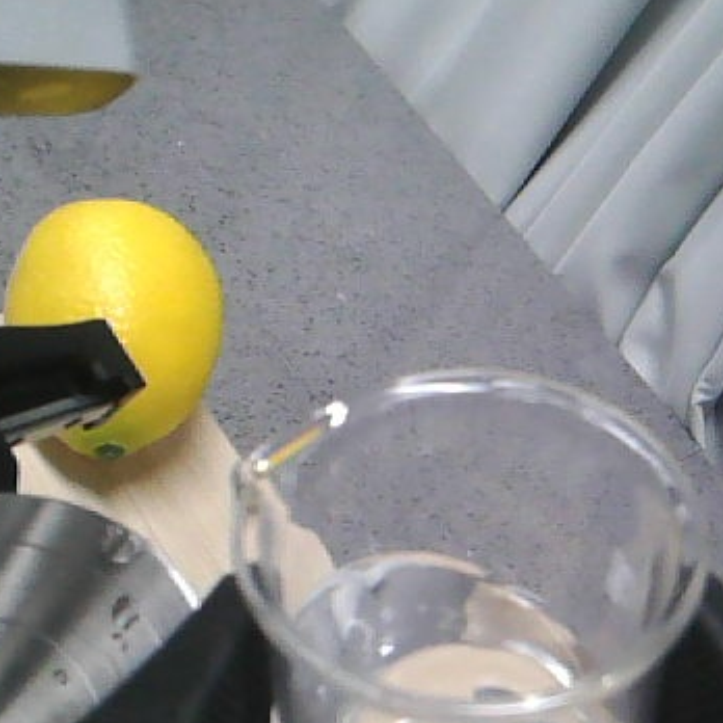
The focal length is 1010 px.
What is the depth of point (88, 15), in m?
0.138
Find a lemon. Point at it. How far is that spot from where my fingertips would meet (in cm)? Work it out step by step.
Where the fingertips would meet: at (480, 644), depth ≈ 11.7 cm
Lemon: at (119, 260), depth ≈ 30.1 cm
Ahead = object depth - fingertip depth = 30.1 - 11.7 = 18.4 cm
Right of the fingertips ≈ -10.5 cm
Down from the fingertips ≈ -6.3 cm
Total distance = √(ahead² + right² + down²) = √(18.4² + (-10.5)² + (-6.3)²) = 22.1 cm
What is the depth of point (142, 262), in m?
0.304
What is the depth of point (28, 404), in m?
0.193
